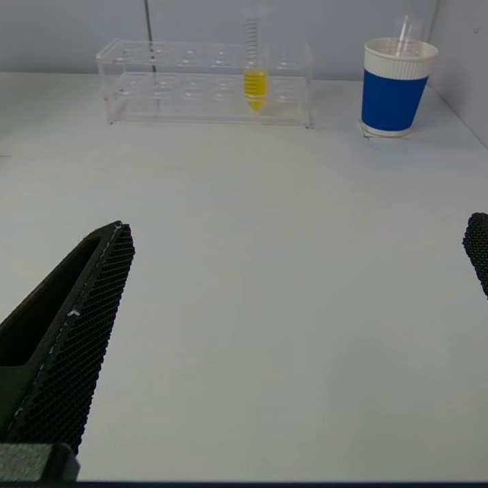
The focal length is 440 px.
The blue paper cup is approximately 0.062m in width.
